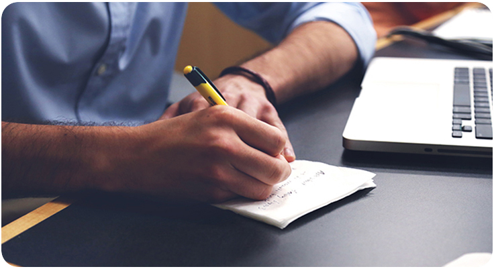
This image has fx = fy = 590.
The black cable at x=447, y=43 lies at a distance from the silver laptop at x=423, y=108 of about 323 mm.
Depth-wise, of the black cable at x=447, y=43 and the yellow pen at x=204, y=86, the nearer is the yellow pen.
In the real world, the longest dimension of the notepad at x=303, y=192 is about 144 mm.
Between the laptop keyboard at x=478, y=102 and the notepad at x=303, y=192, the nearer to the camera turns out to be the notepad.
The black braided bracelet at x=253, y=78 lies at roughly 702 mm from the camera.
